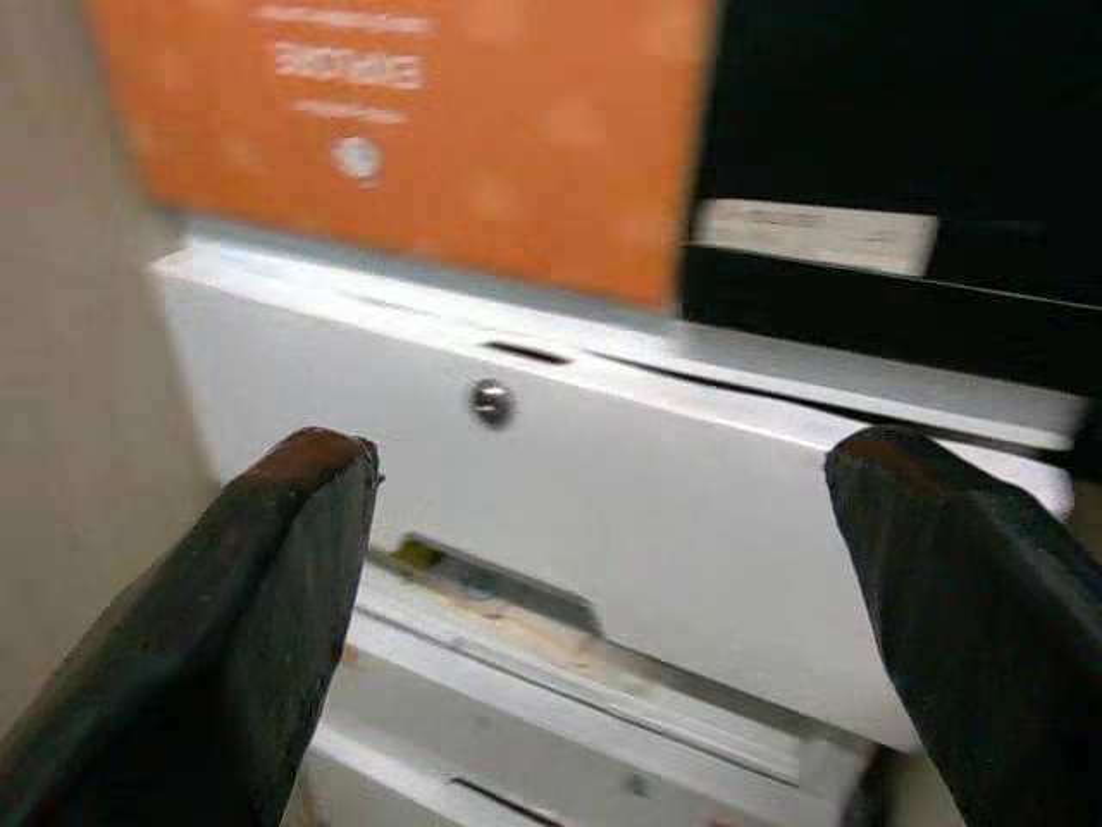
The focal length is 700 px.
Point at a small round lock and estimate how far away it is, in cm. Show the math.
Pixel: (489, 402)
Opposite edges: (473, 385), (509, 420)
Size in pixels = √((509 - 473)² + (420 - 385)²) = 50 px
Actual size ≈ 2.2 cm
Depth = focal length · actual size / size in pixels = 700 · 2.2 / 50 = 30.8 cm
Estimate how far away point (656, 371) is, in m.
0.281
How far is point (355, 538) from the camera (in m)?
0.090
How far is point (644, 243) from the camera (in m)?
0.258
